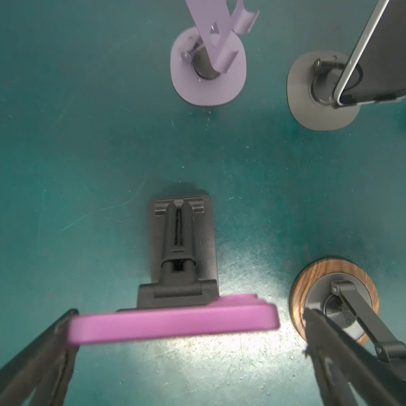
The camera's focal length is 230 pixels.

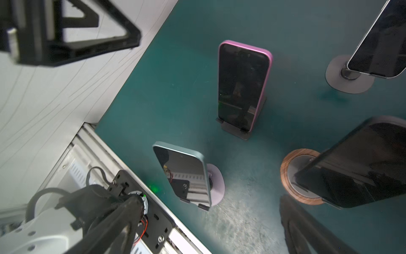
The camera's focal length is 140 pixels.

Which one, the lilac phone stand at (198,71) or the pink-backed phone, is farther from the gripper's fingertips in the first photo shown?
the lilac phone stand

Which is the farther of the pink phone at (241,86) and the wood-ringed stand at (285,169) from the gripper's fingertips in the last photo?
the wood-ringed stand

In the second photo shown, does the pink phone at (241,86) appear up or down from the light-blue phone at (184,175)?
up

